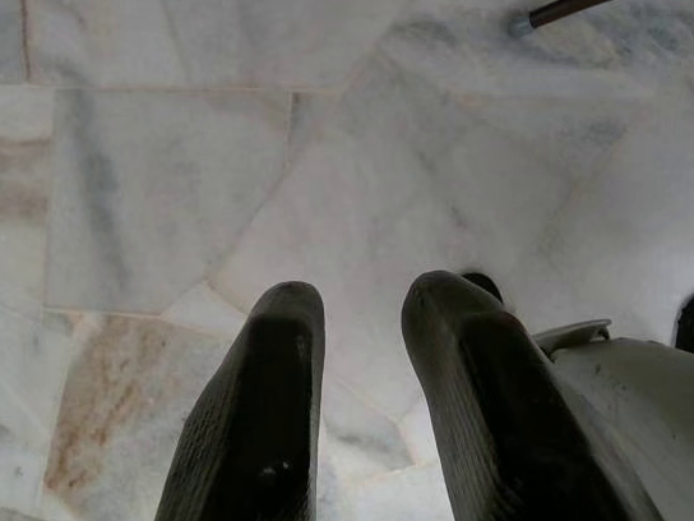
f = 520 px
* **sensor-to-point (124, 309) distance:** 74.2 cm.
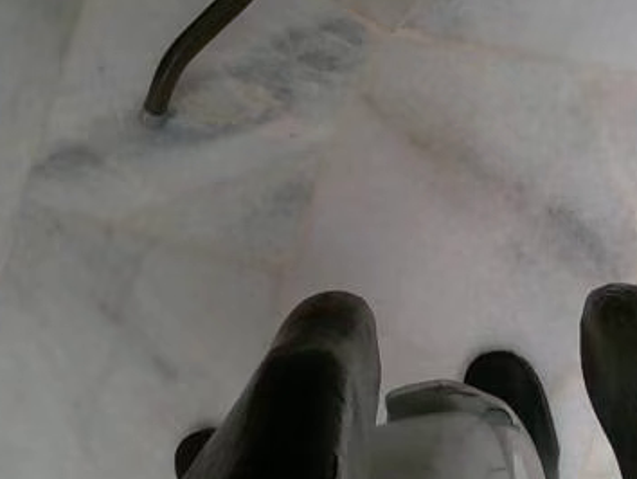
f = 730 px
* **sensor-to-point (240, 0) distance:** 61.7 cm.
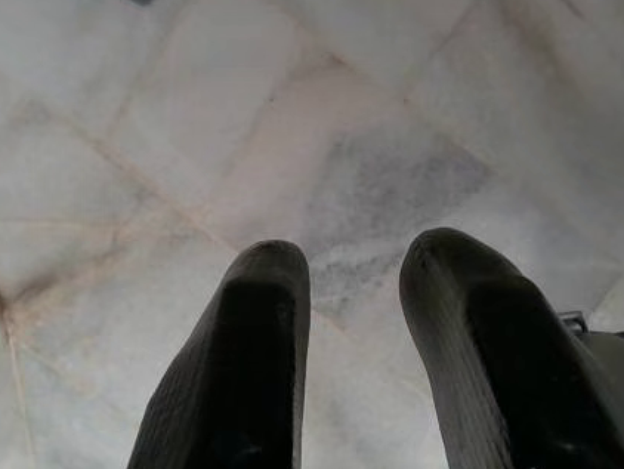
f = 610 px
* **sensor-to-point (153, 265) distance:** 70.8 cm.
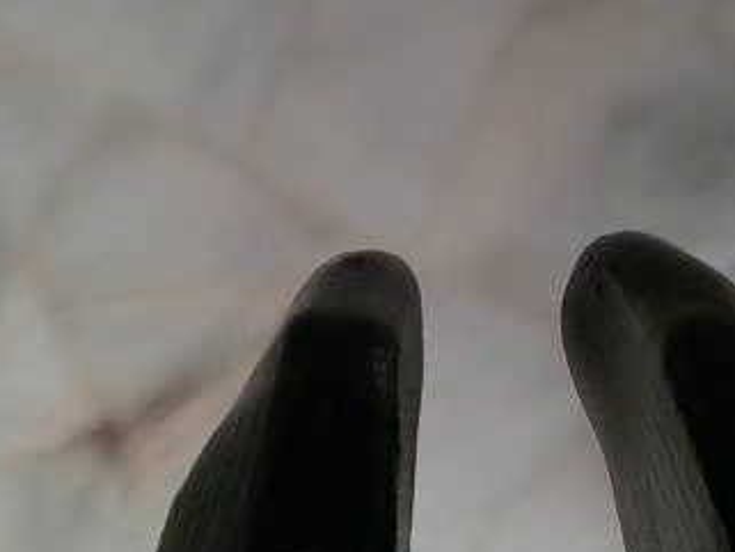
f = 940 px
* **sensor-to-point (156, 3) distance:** 76.5 cm.
